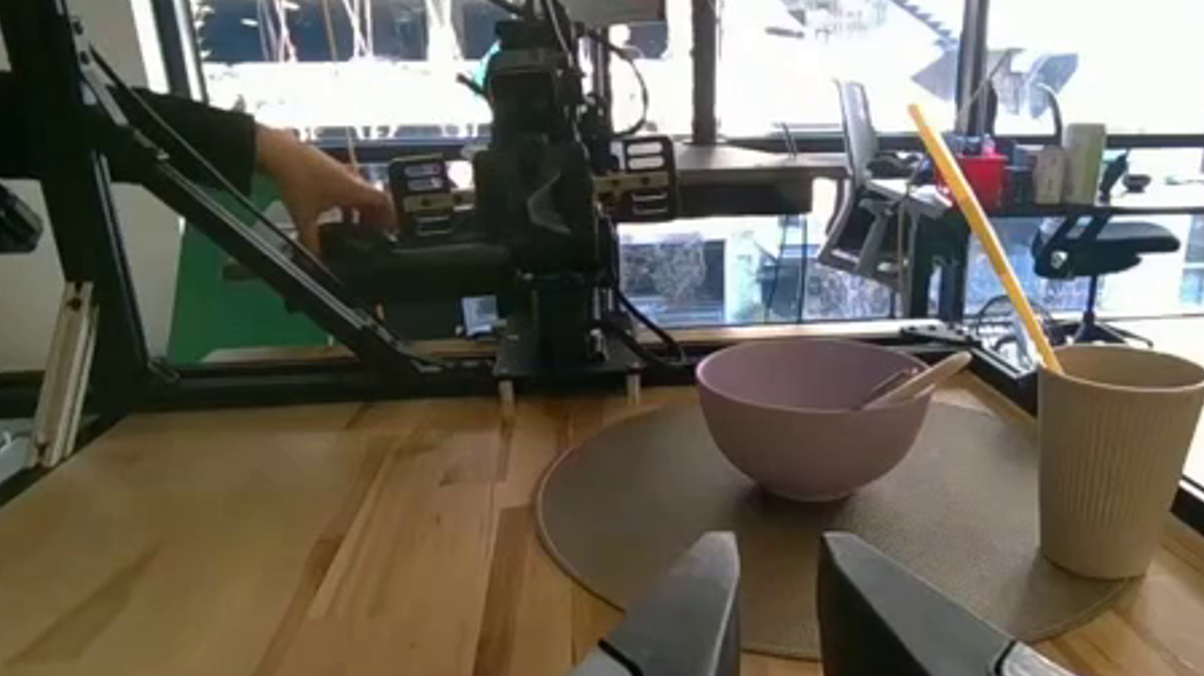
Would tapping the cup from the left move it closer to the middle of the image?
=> no
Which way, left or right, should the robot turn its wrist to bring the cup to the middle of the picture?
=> right
